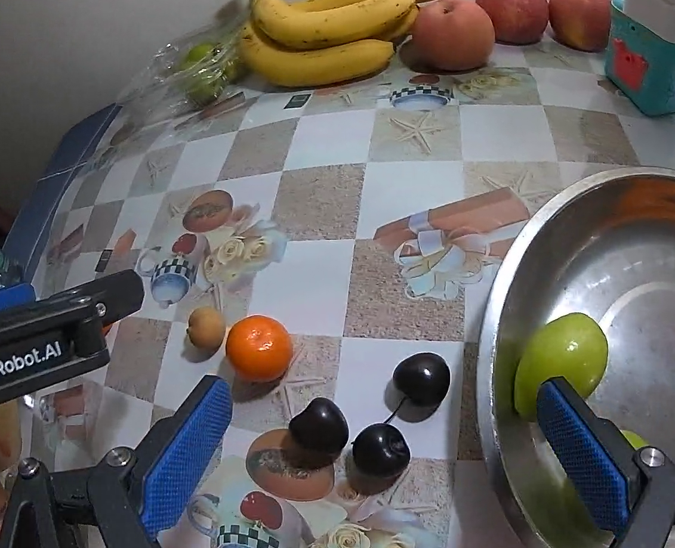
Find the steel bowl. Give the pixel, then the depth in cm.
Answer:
(488, 343), 14.4 cm

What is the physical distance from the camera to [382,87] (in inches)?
11.23

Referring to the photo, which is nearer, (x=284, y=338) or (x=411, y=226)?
(x=284, y=338)

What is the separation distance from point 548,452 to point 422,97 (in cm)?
26.4

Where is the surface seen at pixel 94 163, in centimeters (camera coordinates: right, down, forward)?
(-35.2, -15.5, 42.3)

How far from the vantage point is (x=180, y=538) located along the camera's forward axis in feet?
0.564

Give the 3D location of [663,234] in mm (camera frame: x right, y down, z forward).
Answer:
(194, -25, 154)

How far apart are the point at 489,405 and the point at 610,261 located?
116mm

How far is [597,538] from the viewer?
10.5cm

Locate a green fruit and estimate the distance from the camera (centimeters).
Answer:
(563, 361), 12.7 centimeters

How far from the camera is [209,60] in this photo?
32.1 cm

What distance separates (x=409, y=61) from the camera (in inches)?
11.84

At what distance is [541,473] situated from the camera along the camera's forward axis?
0.131 meters

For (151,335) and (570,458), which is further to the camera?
(151,335)

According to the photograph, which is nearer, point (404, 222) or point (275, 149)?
point (404, 222)

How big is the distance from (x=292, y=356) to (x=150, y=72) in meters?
0.470

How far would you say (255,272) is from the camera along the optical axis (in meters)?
0.240

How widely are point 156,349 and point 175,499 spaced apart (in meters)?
0.195

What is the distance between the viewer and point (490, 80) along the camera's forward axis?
255mm
